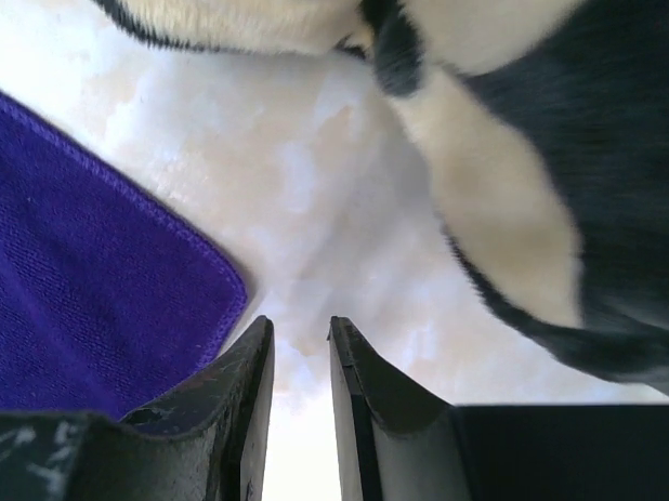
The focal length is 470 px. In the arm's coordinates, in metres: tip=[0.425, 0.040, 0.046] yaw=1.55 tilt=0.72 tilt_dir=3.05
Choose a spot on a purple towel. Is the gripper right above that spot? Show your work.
Purple towel: pixel (50, 300)
Spot straight below the gripper: (300, 306)
Gap right in the picture: about -0.091 m
Gap up in the picture: about 0.003 m
Picture right, in the arm's axes = (cos(yaw), sin(yaw)) = (cos(1.55), sin(1.55)) = (0.021, 1.000)
Picture up, in the arm's axes = (-sin(yaw), cos(yaw)) = (-1.000, 0.021)
Move = gap right * picture right + gap up * picture up = -0.091 * (0.021, 1.000) + 0.003 * (-1.000, 0.021) = (-0.005, -0.091) m
New position = tip + move = (0.425, 0.040) + (-0.005, -0.091) = (0.420, -0.051) m
Length of the move = sqrt((-0.005)^2 + (-0.091)^2) = 0.091 m
Lined up (within 0.02 m)? 0.091 >= 0.02, so no
